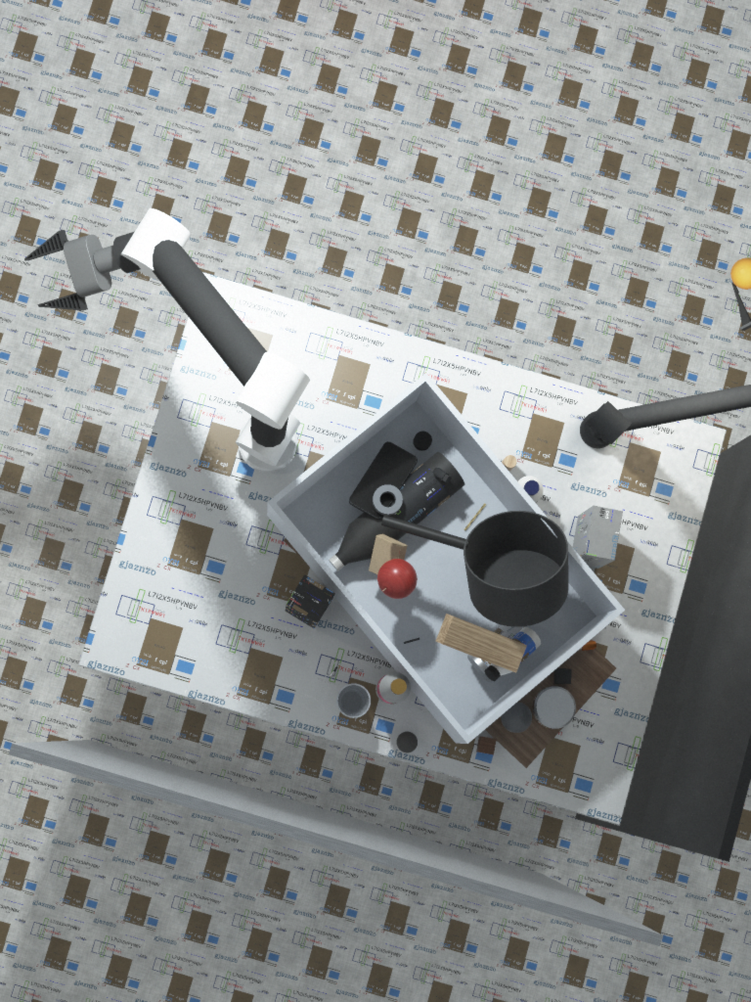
distance camera the spot at pixel (441, 444)
Roughly is fine. -> 378 cm.
distance camera the box at (309, 601)
Roughly is fine. -> 352 cm.
distance camera the pot at (508, 565)
Roughly is fine. -> 362 cm.
distance camera the phone at (380, 474)
Roughly is fine. -> 369 cm.
distance camera the spot at pixel (266, 674)
Roughly is fine. -> 371 cm.
